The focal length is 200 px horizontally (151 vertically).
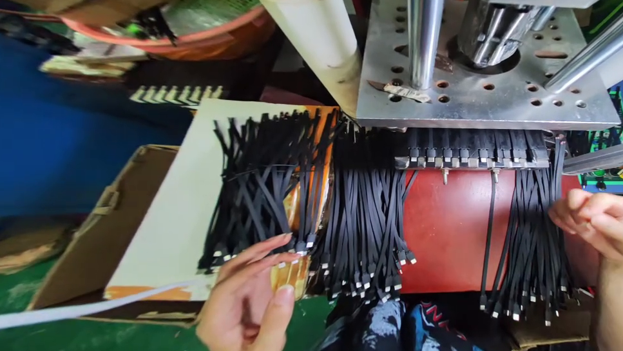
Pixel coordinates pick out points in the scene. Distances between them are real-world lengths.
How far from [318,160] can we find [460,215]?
26.9 centimetres

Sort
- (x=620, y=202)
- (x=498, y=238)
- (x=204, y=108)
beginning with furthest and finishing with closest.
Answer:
(x=204, y=108)
(x=498, y=238)
(x=620, y=202)

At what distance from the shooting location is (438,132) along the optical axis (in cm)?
22.4

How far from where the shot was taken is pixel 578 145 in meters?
0.217

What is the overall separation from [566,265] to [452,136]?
1.036 ft

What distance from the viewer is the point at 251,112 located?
0.461 m

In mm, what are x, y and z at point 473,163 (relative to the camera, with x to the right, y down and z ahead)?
(185, -15, 201)

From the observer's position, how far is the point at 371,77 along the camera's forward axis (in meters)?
0.199

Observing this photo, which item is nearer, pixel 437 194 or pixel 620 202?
pixel 620 202

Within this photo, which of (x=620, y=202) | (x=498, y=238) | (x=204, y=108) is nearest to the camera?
(x=620, y=202)

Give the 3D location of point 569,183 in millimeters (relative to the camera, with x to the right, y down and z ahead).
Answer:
(427, 36, 205)

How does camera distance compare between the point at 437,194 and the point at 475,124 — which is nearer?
the point at 475,124

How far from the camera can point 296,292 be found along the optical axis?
35.4cm

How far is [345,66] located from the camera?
23.7 cm

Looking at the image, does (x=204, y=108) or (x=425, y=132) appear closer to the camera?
(x=425, y=132)

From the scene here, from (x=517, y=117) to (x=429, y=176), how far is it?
198 millimetres

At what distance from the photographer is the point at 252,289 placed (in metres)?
0.298

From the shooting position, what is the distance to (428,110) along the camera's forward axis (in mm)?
167

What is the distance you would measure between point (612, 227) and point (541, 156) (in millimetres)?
122

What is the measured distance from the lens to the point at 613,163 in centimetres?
11.4

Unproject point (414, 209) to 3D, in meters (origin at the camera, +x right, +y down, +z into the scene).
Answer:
(0.150, 0.078, 0.310)

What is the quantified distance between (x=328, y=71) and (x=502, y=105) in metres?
0.209

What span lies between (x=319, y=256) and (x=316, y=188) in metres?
0.126
